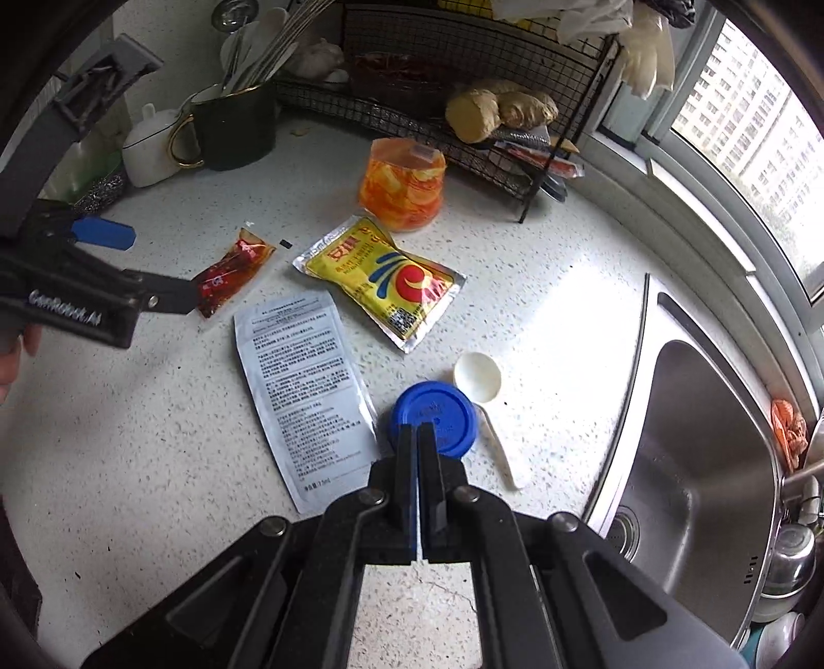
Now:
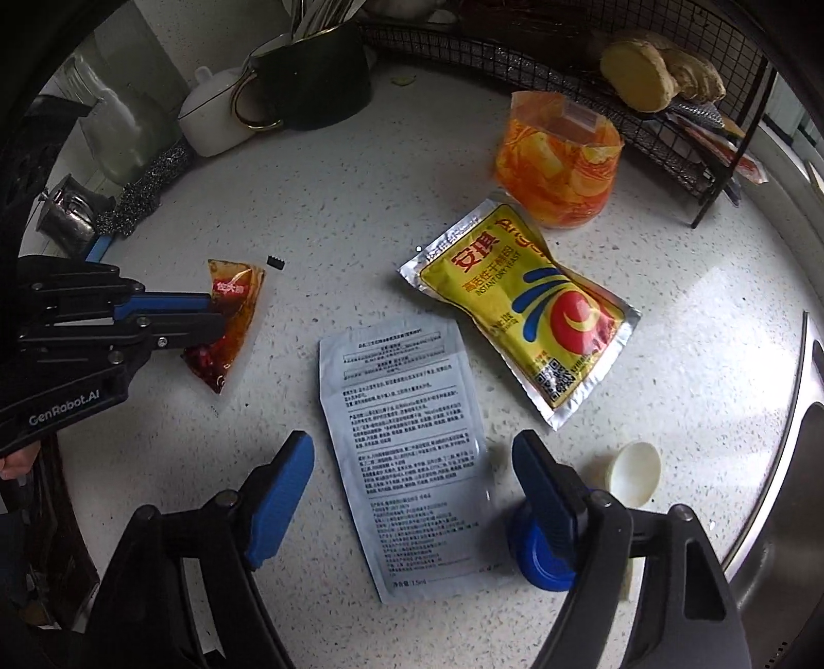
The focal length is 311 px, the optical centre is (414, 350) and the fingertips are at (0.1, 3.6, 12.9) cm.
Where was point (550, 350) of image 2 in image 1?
[396, 303]
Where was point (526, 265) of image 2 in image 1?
[378, 253]
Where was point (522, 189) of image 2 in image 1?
[375, 205]
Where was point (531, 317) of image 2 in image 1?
[382, 284]
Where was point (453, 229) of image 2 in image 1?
[328, 235]
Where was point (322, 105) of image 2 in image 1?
[237, 150]
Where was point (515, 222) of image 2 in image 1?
[371, 228]
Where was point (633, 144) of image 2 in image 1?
[469, 169]
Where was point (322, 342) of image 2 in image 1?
[236, 314]
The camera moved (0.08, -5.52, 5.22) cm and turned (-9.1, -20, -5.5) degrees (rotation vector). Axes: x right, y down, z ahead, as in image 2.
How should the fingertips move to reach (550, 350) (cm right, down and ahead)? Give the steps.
In image 1: (396, 303)
Lens distortion: small
Without the rotation = (396, 303) rotated by (9.1, 20, 5.5) degrees = (516, 251)
Parallax in y = 251 − 350 = -99 px
Pixels from centre = 251 − 350 = -99 px
Depth = (focal length × move down − pixels from centre × move ahead) ÷ parallax = (311 × (-5.52) − (-99) × 5.22) ÷ (-99) = (-1716.72 − (-516.78)) ÷ (-99) = -1199.94 ÷ (-99) = 12.1 cm
Right of the camera ≈ 5.7 cm
Down from the camera ≈ 0.0 cm
Offset = (right, down, depth) − fingertips = (5.7, 0.0, 12.1) − (0.1, 3.6, 12.9) = (5.6, -3.6, -0.8) cm
Between the fingers? no
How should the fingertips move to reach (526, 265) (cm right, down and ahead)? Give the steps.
In image 1: (378, 253)
Lens distortion: small
Without the rotation = (378, 253) rotated by (9.1, 20, 5.5) degrees = (503, 194)
Parallax in y = 194 − 265 = -71 px
Pixels from centre = 194 − 350 = -156 px
Depth = (focal length × move down − pixels from centre × move ahead) ÷ parallax = (311 × (-5.52) − (-156) × 5.22) ÷ (-71) = (-1716.72 − (-814.32)) ÷ (-71) = -902.4 ÷ (-71) = 12.7 cm
Right of the camera ≈ 5.0 cm
Down from the camera ≈ -3.7 cm
Offset = (right, down, depth) − fingertips = (5.0, -3.7, 12.7) − (0.1, 3.6, 12.9) = (4.9, -7.3, -0.2) cm
Between the fingers? no
